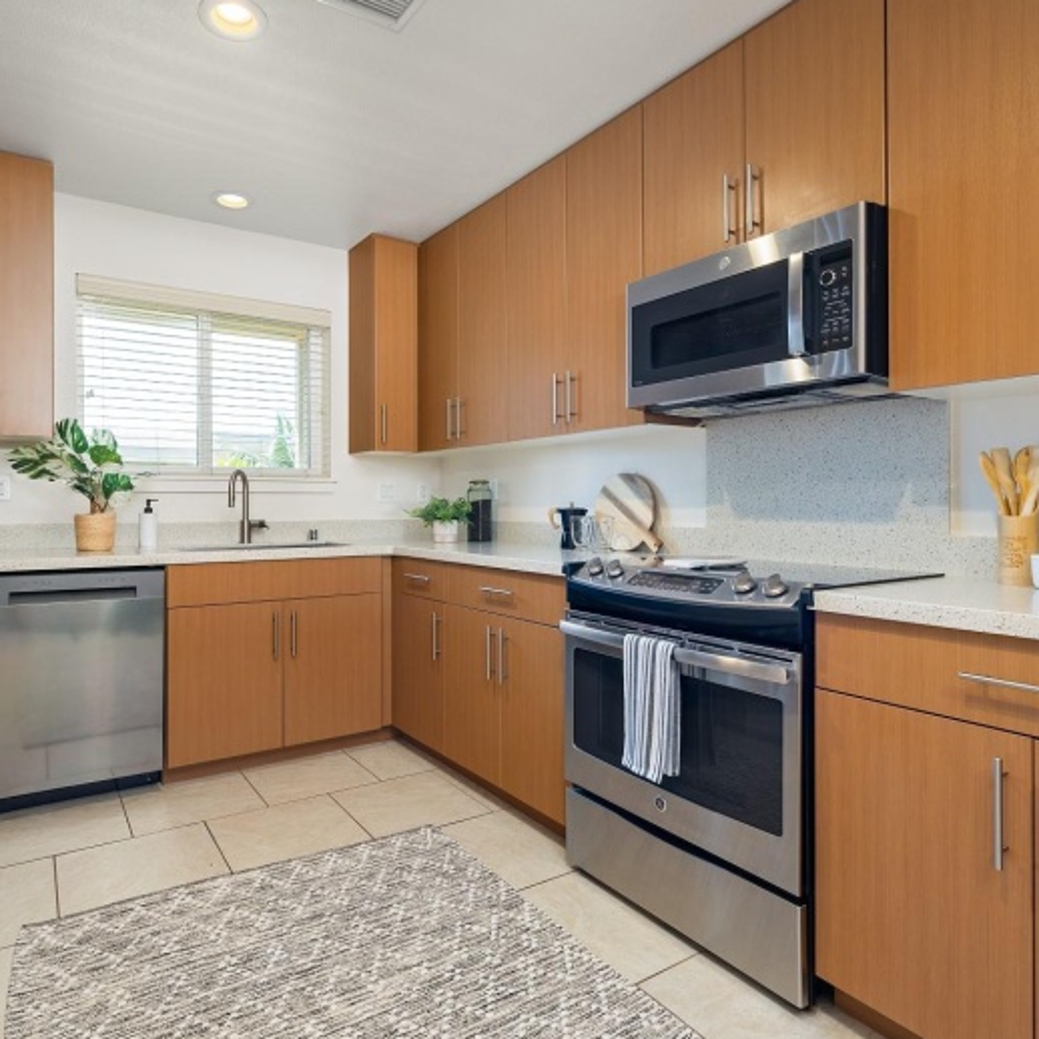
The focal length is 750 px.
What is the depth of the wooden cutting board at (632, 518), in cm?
295.7
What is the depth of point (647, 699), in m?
1.96
